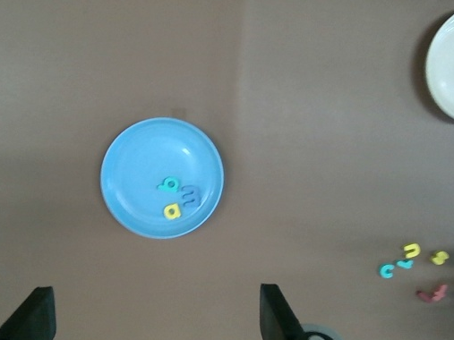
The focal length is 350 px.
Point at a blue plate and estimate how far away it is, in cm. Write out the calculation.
Location: (163, 170)
Edges: (101, 178), (223, 178)
Apparent span = 223 − 101 = 122 px
Real span ≈ 19.8 cm
Distance = focal length × real span ÷ apparent span = 350 × 19.8 ÷ 122 = 56.8 cm
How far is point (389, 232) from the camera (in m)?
0.611
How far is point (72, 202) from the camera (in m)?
0.585
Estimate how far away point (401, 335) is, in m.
0.631
